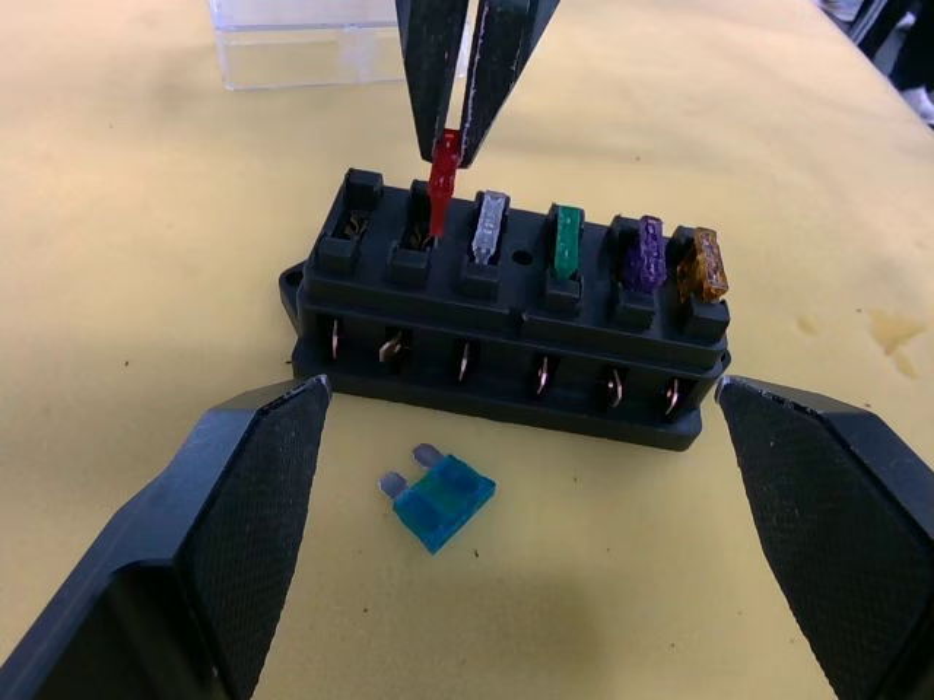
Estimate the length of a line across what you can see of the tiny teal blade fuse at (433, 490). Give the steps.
Physical span ~ 1.8 cm
Edges: (403, 521), (462, 462)
Span in pixels = sqrt((462 - 403)**2 + (521 - 462)**2) = 83 px
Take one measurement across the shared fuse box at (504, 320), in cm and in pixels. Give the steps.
Physical span ~ 5.2 cm
Edges: (488, 417), (523, 210)
Span in pixels = sqrt((523 - 488)**2 + (417 - 210)**2) = 210 px
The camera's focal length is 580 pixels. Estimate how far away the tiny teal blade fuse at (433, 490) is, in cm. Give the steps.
Depth = focal length * physical span / span in pixels = 580 * 1.8 / 83 = 12.6 cm
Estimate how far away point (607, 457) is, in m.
0.136
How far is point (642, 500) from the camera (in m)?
0.130
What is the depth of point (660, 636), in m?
0.110
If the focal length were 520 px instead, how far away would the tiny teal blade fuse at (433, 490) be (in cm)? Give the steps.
Depth = focal length * physical span / span in pixels = 520 * 1.8 / 83 = 11.3 cm
